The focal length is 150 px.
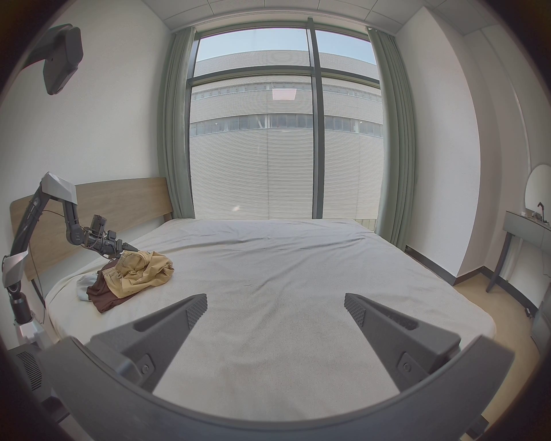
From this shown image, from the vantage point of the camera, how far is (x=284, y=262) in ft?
2.27

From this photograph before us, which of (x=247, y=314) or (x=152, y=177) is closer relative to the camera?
(x=247, y=314)

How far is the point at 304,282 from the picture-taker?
54.3 cm

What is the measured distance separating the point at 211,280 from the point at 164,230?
91.9 cm

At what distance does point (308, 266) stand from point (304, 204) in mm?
1035

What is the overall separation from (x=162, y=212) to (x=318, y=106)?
74.66 inches

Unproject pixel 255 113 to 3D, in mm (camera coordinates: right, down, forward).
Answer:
(-211, -1133, 1360)

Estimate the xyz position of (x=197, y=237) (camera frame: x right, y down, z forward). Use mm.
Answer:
(-562, 119, 1006)

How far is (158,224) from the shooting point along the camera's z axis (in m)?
1.31

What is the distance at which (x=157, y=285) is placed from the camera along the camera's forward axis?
0.49m

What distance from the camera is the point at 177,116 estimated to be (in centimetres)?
116.1

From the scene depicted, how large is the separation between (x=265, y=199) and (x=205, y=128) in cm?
105.3

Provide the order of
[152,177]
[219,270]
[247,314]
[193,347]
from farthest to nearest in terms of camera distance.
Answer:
[152,177] > [219,270] > [247,314] > [193,347]

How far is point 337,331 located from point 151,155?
6.478ft

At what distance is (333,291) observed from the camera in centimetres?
48.4

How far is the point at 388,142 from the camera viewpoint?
117.3cm

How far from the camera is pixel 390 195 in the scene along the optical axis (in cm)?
129.2

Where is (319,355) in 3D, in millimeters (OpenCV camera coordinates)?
(103, 315, 265)

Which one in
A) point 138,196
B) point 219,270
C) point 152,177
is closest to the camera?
point 219,270

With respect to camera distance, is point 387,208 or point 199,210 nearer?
point 387,208

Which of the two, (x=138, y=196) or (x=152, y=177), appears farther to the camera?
(x=152, y=177)

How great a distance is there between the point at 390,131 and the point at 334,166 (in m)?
0.72

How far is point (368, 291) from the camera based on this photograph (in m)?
0.46
